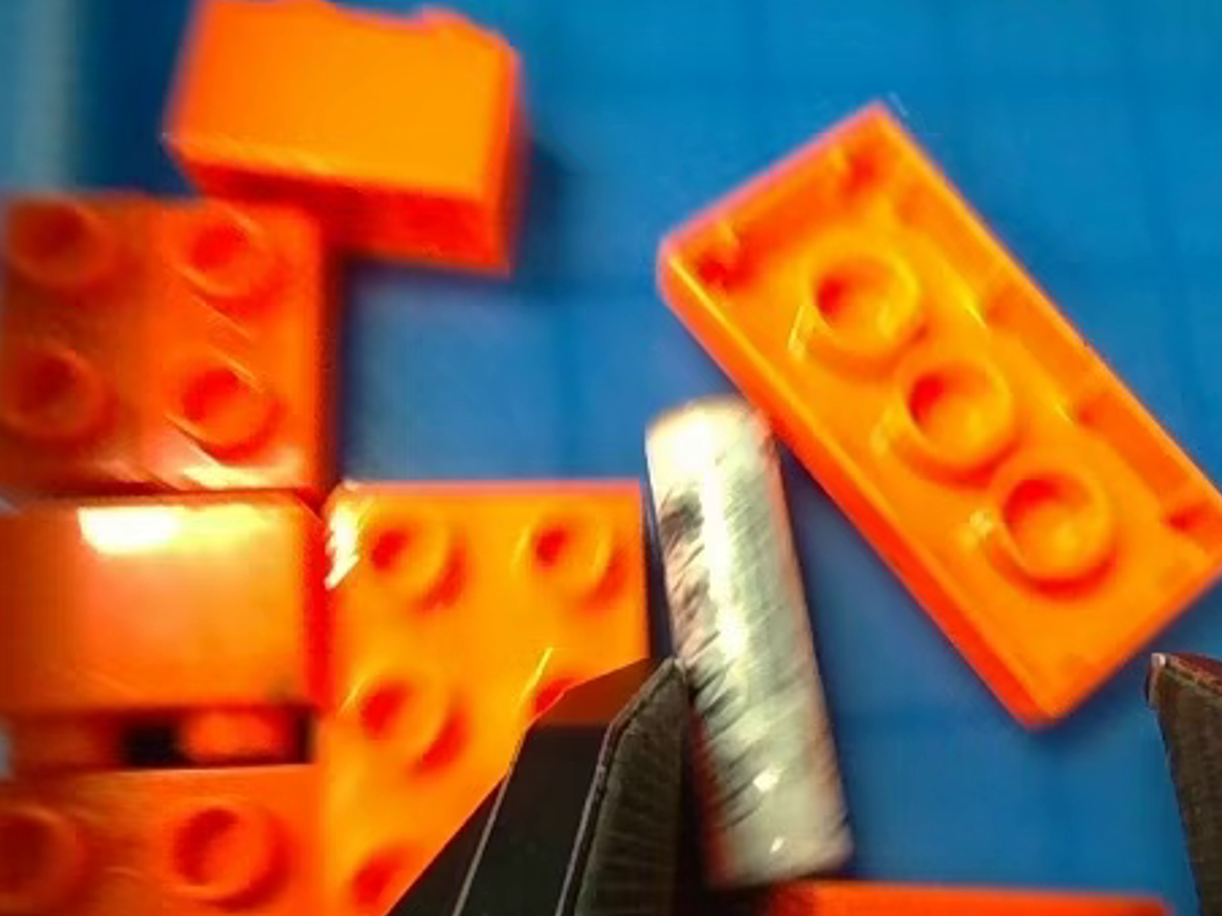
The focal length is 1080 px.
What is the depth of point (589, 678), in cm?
10.2
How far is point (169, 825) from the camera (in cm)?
9.3
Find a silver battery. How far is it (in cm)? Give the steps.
Position in the image: (735, 602)
Opposite edges: (704, 401), (783, 879)
Apparent size = √((783 − 704)² + (879 − 401)²) = 484 px
Real size ≈ 4.8 cm
Depth = focal length × real size ÷ apparent size = 1080 × 4.8 ÷ 484 = 10.7 cm
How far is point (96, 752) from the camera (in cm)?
9.6
